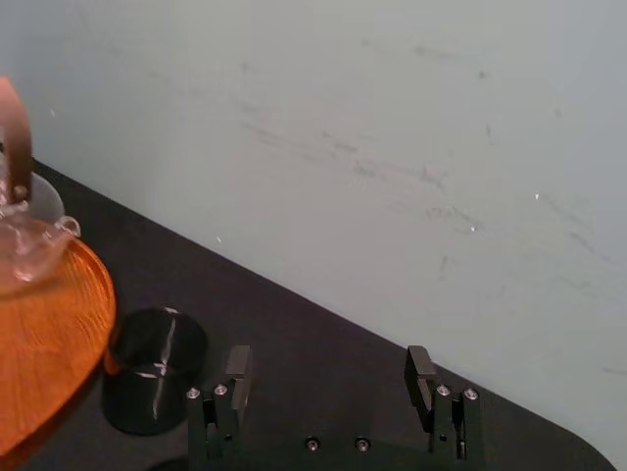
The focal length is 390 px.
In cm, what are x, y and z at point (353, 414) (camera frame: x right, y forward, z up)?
(3.3, 33.5, -15.1)

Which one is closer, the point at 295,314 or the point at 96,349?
the point at 96,349

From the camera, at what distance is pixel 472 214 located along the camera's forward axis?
38.6 centimetres

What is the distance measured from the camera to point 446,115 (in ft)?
1.201

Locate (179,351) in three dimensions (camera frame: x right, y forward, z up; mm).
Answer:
(-107, 302, -87)

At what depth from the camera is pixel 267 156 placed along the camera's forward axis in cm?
43.9

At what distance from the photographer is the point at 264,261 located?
19.08 inches

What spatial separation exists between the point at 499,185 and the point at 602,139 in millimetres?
88

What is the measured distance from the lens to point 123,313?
354 millimetres

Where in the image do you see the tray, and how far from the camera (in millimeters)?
(49, 334), 306 millimeters

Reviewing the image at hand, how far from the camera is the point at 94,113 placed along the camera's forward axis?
0.504 meters

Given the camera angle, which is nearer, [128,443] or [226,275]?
[128,443]

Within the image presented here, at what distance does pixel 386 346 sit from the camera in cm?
43.5

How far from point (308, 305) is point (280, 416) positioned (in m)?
0.162

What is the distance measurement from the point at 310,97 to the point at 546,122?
22.5 cm

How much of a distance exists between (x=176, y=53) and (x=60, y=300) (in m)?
0.293

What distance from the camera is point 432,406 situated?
0.485 feet

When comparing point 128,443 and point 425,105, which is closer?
point 128,443
